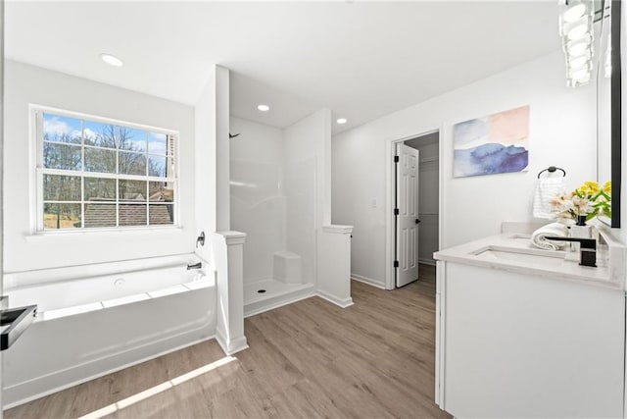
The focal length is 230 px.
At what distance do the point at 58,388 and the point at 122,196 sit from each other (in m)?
1.79

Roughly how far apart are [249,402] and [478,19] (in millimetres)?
2925

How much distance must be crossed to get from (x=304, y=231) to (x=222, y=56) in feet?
7.25

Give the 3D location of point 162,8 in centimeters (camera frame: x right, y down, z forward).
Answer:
(-98, -130, 146)

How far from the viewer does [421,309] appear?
253 centimetres

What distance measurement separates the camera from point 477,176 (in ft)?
7.63

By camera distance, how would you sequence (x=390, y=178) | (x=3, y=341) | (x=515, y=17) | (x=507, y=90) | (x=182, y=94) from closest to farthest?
1. (x=3, y=341)
2. (x=515, y=17)
3. (x=507, y=90)
4. (x=182, y=94)
5. (x=390, y=178)

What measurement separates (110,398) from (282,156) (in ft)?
10.4

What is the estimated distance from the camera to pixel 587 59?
1.29 m

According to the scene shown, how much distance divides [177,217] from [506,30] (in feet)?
12.0

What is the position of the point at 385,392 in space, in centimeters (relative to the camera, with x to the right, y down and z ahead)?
(45, 115, 142)

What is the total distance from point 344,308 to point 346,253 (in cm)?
62

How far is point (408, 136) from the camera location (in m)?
2.96

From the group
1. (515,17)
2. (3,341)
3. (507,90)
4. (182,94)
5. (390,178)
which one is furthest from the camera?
(390,178)

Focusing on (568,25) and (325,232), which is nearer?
(568,25)

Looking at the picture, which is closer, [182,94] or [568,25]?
[568,25]

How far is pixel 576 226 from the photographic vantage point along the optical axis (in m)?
1.26

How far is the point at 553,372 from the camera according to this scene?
2.97 feet

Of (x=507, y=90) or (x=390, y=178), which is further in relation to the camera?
(x=390, y=178)

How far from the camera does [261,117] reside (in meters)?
3.22

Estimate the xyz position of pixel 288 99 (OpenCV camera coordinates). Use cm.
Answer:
(-30, -131, 269)

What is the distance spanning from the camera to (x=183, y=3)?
1.43 meters

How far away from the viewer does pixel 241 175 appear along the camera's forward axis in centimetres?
332
